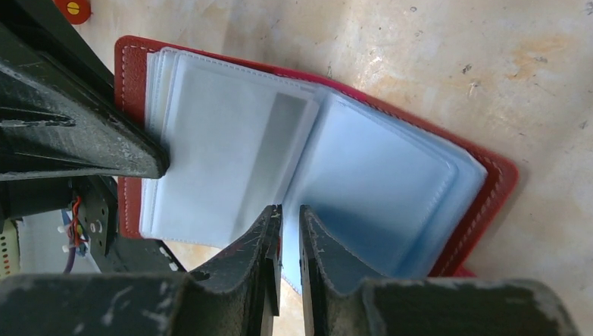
1. how far away is the spot at pixel <548, 210> from the camera in this shot
9.7 cm or so.
2. Looking at this photo, is the spot at pixel <592, 200> farther from the camera than the spot at pixel <224, 23>?
nope
3. Work out which of the spot at pixel <206, 169> and the spot at pixel <287, 331> is closer to the camera.
the spot at pixel <206, 169>
4. Find the depth of the spot at pixel <248, 166>.
It's about 14.4 cm away.
